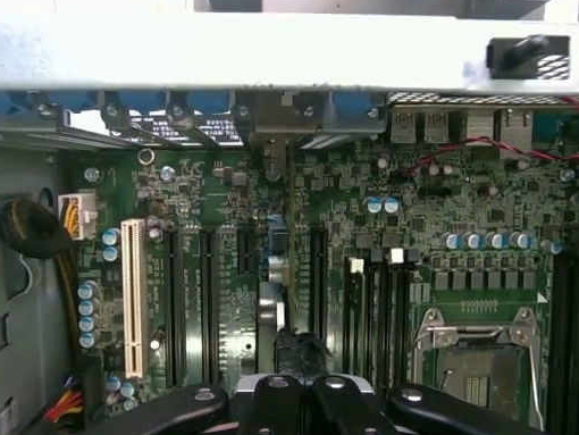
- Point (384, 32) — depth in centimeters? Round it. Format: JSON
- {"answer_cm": 10}
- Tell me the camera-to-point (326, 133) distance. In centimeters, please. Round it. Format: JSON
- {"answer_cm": 15}
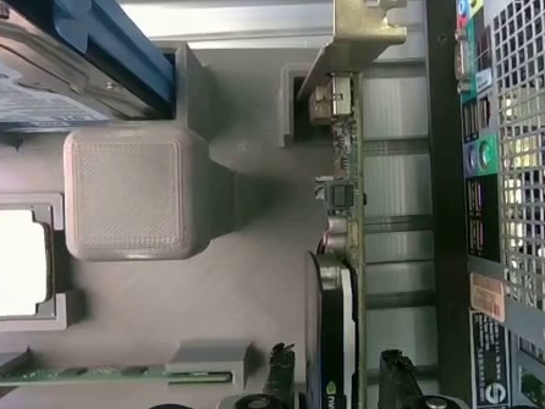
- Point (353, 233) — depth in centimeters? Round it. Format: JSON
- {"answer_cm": 16}
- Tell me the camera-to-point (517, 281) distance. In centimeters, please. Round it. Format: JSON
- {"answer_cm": 17}
